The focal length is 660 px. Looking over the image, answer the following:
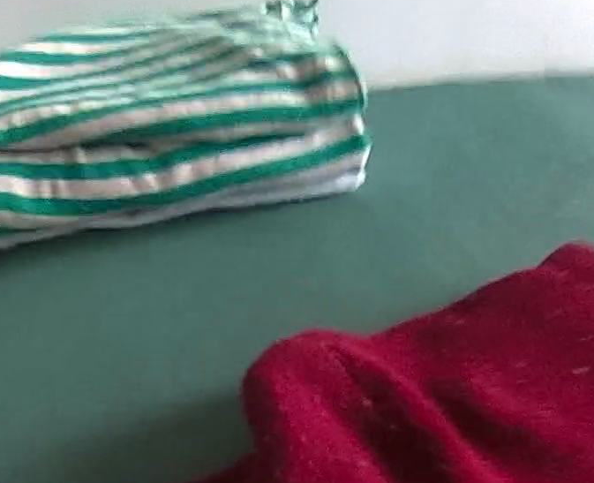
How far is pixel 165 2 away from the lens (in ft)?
1.601

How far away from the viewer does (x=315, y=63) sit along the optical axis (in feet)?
1.168

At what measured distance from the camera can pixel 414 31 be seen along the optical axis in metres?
0.559

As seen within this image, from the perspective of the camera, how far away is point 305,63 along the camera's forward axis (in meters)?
0.357

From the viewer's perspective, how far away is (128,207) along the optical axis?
31.4cm

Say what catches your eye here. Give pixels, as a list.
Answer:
- green table cover (132, 309)
- folded green-and-white striped garment (141, 124)

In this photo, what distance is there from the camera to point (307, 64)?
1.170 ft
